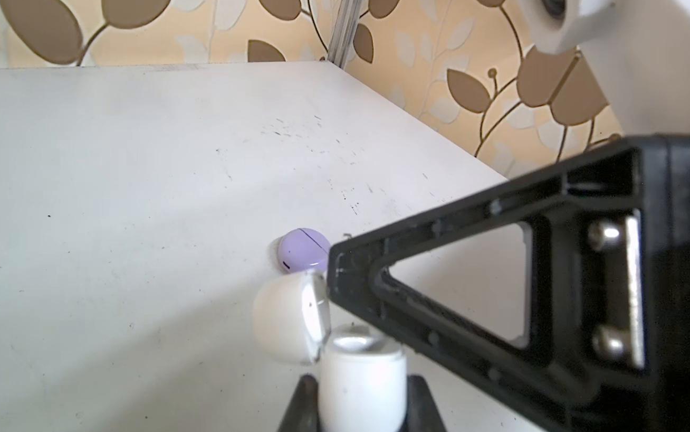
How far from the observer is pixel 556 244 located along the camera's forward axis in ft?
0.28

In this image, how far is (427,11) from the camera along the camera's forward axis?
69.1 centimetres

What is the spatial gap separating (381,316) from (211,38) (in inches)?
25.64

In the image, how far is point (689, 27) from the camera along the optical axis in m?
0.08

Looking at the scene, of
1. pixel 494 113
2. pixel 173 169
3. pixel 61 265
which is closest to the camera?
pixel 61 265

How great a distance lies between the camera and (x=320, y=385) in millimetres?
83

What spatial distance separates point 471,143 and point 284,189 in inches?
18.20

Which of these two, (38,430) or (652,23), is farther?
(38,430)

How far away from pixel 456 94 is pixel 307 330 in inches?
27.94

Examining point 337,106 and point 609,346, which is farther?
point 337,106

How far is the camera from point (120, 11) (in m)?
0.50

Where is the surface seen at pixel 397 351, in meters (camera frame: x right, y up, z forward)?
(0.012, -0.028, 0.081)

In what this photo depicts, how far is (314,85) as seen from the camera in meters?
0.67

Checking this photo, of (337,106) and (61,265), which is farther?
(337,106)

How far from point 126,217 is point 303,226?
0.16 meters

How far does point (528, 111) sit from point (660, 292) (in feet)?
2.15

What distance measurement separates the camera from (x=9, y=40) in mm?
439

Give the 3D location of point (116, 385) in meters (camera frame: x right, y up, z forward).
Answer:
(-0.137, -0.095, 0.227)

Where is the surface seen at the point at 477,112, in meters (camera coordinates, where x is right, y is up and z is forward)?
(0.268, 0.194, 0.686)

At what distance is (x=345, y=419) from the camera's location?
0.253 feet

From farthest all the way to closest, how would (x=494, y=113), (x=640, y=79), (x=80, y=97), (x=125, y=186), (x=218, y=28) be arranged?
1. (x=494, y=113)
2. (x=218, y=28)
3. (x=80, y=97)
4. (x=125, y=186)
5. (x=640, y=79)

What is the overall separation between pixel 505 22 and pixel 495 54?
51 millimetres

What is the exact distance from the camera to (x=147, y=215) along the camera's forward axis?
1.078ft
